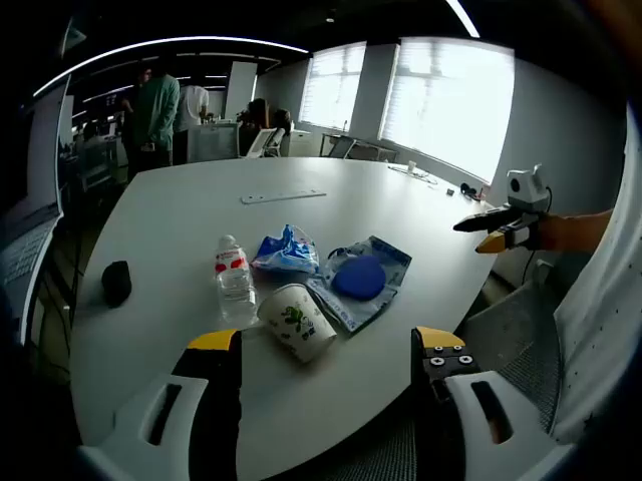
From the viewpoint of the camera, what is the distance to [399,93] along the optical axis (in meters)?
2.35

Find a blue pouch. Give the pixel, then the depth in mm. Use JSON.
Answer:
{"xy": [359, 282], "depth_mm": 343}

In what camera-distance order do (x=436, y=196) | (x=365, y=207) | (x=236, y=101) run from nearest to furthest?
(x=365, y=207) < (x=436, y=196) < (x=236, y=101)

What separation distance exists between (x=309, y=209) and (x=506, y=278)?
7.919 feet

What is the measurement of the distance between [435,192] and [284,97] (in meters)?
4.92

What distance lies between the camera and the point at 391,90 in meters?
2.42

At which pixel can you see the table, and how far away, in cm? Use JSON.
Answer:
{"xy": [181, 210], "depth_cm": 47.4}

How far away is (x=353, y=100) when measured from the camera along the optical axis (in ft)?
9.94

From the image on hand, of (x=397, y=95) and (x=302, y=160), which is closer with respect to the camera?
(x=302, y=160)

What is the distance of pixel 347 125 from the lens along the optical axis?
3.24 meters

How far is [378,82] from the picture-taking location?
2.48 meters

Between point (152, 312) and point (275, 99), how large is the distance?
19.759 ft

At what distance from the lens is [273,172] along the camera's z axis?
0.88 meters

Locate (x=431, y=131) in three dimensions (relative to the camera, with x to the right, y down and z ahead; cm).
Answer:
(133.8, -137.3, 220.4)

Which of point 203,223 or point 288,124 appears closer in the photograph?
point 203,223

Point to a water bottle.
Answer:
(235, 284)

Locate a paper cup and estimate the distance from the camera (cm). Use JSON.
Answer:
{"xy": [298, 321], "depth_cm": 21.9}

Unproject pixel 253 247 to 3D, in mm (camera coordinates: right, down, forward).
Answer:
(-147, 15, 407)

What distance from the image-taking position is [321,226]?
1.724 ft

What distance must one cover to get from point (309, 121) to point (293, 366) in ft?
15.18

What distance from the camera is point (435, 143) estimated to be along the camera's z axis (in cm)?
221.9
